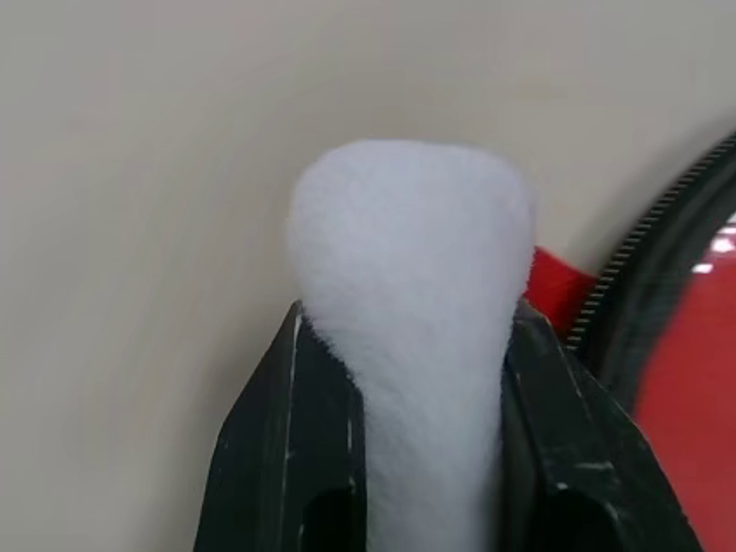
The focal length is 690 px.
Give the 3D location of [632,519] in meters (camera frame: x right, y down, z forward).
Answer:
(0.023, 0.021, 0.061)

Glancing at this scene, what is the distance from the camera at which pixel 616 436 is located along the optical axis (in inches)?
2.61

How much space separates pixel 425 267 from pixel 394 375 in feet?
0.038

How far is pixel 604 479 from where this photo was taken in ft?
0.204

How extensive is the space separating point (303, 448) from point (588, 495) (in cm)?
2.5

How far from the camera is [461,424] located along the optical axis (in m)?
0.067

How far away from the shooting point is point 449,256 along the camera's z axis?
0.072m

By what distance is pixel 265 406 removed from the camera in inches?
2.57

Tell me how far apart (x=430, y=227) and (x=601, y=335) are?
6.4 cm

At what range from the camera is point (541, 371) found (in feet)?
0.227

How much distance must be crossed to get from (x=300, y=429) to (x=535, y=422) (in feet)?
0.070

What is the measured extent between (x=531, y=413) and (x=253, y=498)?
0.086 ft

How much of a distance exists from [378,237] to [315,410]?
19mm

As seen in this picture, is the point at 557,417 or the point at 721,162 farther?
the point at 721,162

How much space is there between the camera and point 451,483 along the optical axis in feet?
0.220

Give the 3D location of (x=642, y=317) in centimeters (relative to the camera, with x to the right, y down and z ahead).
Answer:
(4.9, 0.7, 12.5)

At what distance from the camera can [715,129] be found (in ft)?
0.468

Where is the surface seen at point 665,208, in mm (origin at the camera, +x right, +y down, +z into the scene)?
(57, -13, 133)

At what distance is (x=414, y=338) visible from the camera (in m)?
0.068
